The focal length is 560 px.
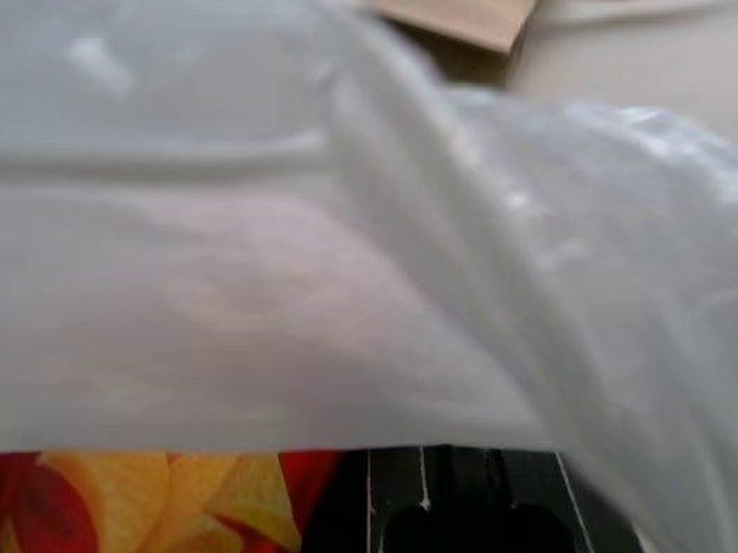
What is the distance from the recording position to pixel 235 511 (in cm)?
6.7

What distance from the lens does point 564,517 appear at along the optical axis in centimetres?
6.1

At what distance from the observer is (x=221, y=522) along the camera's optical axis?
0.066 metres

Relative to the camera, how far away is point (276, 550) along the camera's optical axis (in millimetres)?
62

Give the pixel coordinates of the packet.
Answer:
(131, 541)

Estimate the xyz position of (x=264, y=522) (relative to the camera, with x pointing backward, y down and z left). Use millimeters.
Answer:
(-64, 29, 12)

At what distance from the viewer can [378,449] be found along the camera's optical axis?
0.067 metres

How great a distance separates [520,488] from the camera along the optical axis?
0.208 feet

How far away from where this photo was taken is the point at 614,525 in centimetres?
6.0

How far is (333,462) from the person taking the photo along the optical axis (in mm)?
68
